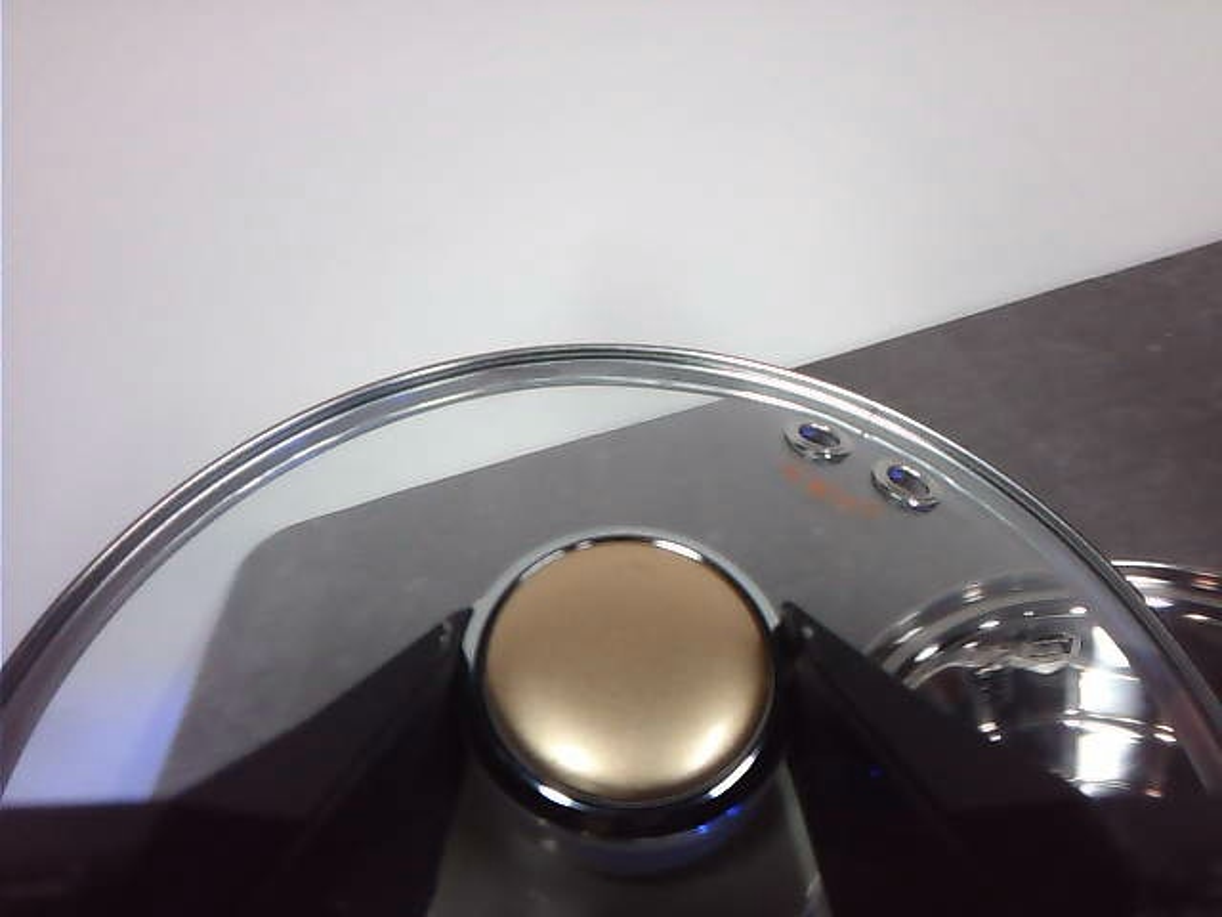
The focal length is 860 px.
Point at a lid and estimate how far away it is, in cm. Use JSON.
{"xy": [545, 629], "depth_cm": 11.2}
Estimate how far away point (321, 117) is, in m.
0.649
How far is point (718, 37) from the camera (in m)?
0.665
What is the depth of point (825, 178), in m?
0.743
